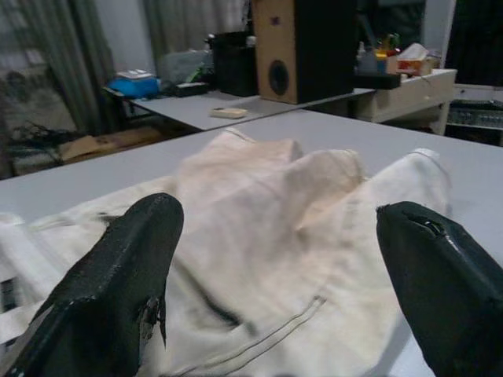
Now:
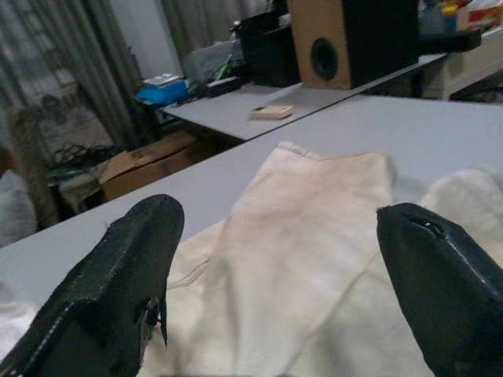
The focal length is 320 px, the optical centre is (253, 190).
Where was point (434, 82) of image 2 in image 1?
[365, 111]
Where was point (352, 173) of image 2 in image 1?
[273, 149]
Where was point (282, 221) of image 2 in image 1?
[216, 167]
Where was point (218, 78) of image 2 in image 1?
[189, 81]
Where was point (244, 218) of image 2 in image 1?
[191, 165]
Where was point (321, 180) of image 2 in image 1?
[251, 153]
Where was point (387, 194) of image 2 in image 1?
[288, 159]
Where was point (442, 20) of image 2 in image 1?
[376, 63]
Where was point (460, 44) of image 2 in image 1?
[384, 83]
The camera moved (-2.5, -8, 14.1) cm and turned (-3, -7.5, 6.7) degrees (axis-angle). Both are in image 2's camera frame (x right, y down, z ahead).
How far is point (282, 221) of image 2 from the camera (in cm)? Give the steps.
In image 1: (216, 167)
Lens distortion: small
With the camera's turn undone = (216, 167) rotated by (3, 7.5, -6.7) degrees = (254, 152)
Shift in y = 152 - 221 = -69 px
Pixels from centre = 152 - 190 = -38 px
Depth = (focal length * move down - pixels from centre * move ahead) / shift = (320 * (-8) - (-38) * 14.1) / (-69) = (-2560 - (-535.8)) / (-69) = -2024.2 / (-69) = 29.3 cm
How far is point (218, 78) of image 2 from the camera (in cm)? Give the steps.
In image 1: (189, 81)
Lens distortion: small
With the camera's turn undone = (189, 81) rotated by (3, 7.5, -6.7) degrees = (218, 70)
Shift in y = 70 - 78 = -8 px, too small to triangulate
Estimated depth ≈ 132.3 cm
